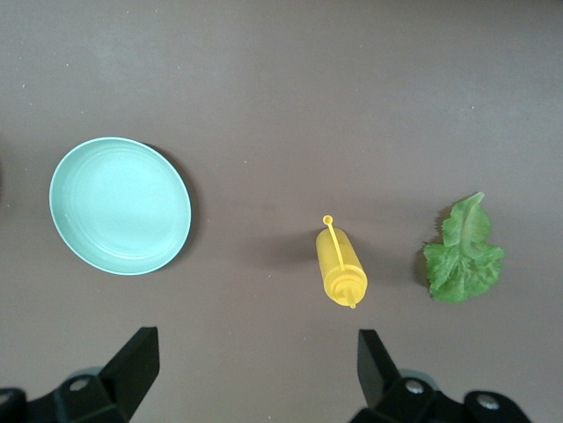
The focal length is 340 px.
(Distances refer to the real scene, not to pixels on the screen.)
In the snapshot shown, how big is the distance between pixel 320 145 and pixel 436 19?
0.701 ft

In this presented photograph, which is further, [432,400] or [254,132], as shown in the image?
[254,132]

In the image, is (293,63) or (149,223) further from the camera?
(149,223)

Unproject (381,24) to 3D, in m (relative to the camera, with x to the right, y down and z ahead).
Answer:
(0.125, -0.241, 0.431)

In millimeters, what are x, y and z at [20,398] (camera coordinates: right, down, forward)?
(-90, 63, 116)

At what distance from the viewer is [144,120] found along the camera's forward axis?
46.7 centimetres

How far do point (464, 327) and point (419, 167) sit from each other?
27.4 centimetres

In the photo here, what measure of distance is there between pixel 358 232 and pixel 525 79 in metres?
0.298

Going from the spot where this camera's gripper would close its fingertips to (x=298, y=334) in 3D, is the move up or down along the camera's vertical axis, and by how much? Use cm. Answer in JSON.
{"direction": "down", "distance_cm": 13.6}

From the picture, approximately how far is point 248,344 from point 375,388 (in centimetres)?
47.0

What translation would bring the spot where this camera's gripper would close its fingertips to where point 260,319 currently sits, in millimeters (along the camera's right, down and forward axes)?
(-26, 110, 379)

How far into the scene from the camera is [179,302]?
537 millimetres

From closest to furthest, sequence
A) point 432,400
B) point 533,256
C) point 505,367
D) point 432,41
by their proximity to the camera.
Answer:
point 432,400, point 432,41, point 533,256, point 505,367

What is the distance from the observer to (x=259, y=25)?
0.433 metres

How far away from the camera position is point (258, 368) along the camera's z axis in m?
0.567

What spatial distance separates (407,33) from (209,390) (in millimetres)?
623

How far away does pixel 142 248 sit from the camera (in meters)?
0.509

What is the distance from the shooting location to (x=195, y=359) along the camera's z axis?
1.852 ft

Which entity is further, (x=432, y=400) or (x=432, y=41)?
(x=432, y=41)

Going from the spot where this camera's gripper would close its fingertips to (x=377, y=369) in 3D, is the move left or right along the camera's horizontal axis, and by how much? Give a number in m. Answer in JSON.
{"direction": "right", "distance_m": 0.043}

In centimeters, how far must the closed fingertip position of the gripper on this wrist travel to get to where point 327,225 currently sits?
32.3

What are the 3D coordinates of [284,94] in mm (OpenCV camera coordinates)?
(1, -158, 455)

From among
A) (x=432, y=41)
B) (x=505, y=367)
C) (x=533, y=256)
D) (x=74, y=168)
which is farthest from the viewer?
(x=505, y=367)

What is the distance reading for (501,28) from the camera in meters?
0.430

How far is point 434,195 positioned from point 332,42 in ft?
0.829

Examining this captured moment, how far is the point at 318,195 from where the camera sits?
1.606ft

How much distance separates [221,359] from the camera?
56.3 cm
